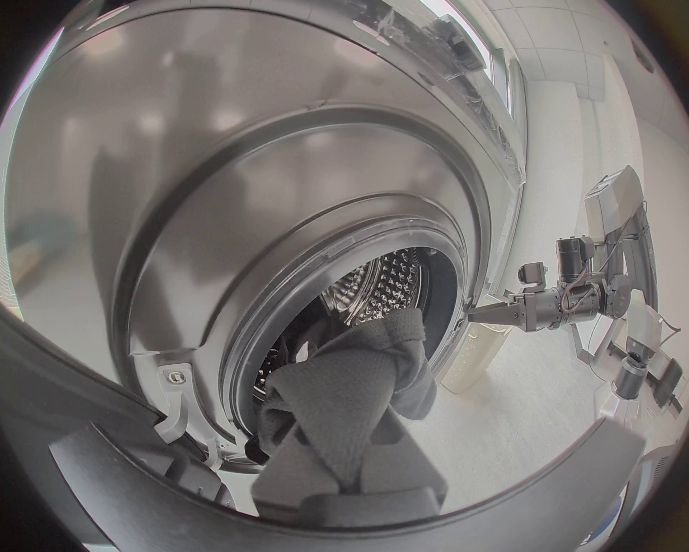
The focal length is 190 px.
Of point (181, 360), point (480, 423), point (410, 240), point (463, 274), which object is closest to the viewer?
point (181, 360)

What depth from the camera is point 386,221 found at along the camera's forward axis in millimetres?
119

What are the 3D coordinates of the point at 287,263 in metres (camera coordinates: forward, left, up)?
(0.095, 0.029, 0.007)

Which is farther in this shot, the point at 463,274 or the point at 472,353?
the point at 472,353

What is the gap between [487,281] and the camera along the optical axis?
0.298 meters

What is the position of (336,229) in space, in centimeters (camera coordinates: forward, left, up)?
(10.3, 0.4, 2.6)

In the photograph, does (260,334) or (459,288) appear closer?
(260,334)

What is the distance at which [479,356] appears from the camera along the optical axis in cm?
54.9

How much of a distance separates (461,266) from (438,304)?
0.084 metres

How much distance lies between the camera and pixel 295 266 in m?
0.098

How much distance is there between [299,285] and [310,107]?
0.089 m

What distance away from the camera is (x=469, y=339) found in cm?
57.3

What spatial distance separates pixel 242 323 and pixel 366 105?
13.5 cm

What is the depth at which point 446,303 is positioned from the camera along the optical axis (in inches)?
10.07

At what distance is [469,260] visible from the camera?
0.225 meters

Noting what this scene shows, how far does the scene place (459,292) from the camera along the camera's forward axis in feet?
0.779

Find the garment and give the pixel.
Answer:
[345,387]

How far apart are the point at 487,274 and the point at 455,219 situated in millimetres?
201
